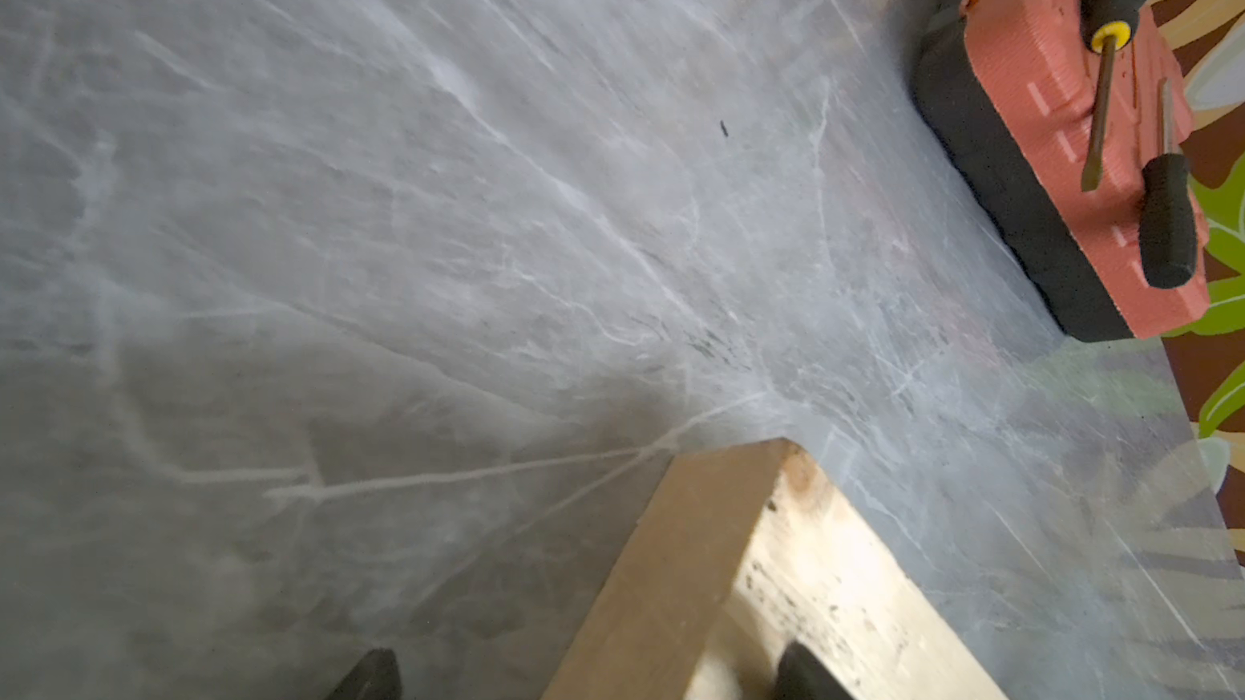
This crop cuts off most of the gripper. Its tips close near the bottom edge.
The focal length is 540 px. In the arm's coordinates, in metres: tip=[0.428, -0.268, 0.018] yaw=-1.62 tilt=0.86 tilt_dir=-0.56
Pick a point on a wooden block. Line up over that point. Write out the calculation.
Wooden block: pixel (752, 564)
Where the gripper would land: (524, 654)
Error right in the picture: about 0.029 m
Error up in the picture: about 0.018 m
Picture right, in the arm's axes = (cos(yaw), sin(yaw)) = (cos(-1.62), sin(-1.62)) = (-0.049, -0.999)
Picture up, in the arm's axes = (-sin(yaw), cos(yaw)) = (0.999, -0.049)
Move = error right * picture right + error up * picture up = 0.029 * (-0.049, -0.999) + 0.018 * (0.999, -0.049) = (0.017, -0.030) m
Goal = tip + move = (0.428, -0.268) + (0.017, -0.030) = (0.445, -0.298) m
Distance to move = sqrt(0.017^2 + (-0.030)^2) = 0.034 m
Lined up before moving (within 0.02 m)? 0.034 >= 0.02, so no
